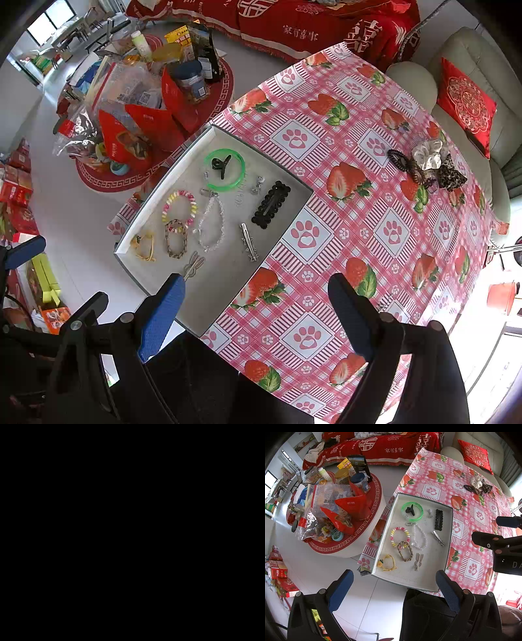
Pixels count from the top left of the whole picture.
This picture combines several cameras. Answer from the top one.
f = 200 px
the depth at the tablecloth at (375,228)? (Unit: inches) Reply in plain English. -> The estimated depth of the tablecloth at (375,228) from the camera is 12.6 inches.
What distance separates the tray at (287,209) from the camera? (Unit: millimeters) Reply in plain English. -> The depth of the tray at (287,209) is 325 millimeters.
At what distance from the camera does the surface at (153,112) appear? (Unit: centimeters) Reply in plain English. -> The estimated depth of the surface at (153,112) from the camera is 39.4 centimeters.
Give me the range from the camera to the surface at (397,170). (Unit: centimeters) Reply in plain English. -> From where the picture was taken, the surface at (397,170) is about 33.7 centimeters away.
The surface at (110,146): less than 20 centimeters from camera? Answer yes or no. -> no
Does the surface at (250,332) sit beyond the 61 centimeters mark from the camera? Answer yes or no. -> no
